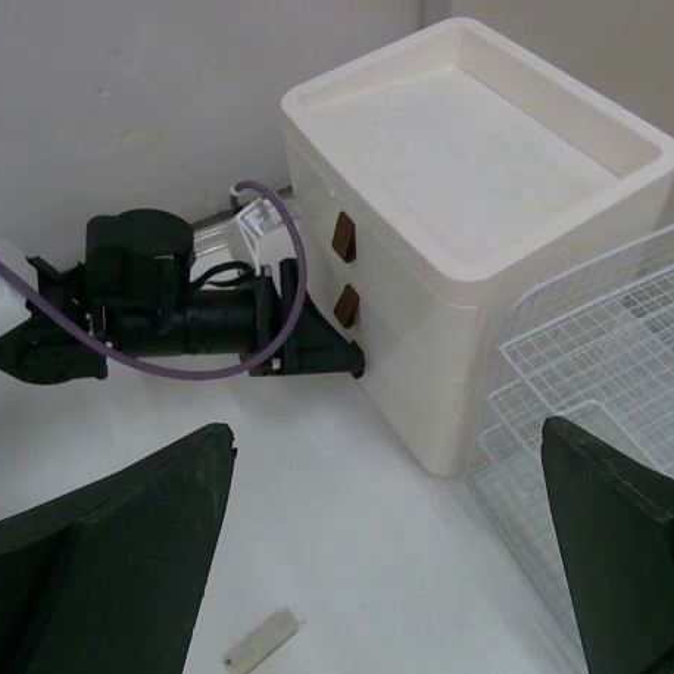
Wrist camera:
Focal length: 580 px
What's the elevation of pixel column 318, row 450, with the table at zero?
approx. 0.0 cm
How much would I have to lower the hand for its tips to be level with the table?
approx. 36.7 cm
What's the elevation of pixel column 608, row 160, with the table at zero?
approx. 25.2 cm
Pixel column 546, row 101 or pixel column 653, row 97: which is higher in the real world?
pixel column 546, row 101
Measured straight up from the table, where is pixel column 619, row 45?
approx. 23.7 cm
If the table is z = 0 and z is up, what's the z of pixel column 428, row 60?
approx. 25.3 cm
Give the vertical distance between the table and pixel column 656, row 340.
approx. 2.1 cm
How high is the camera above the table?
approx. 49.6 cm
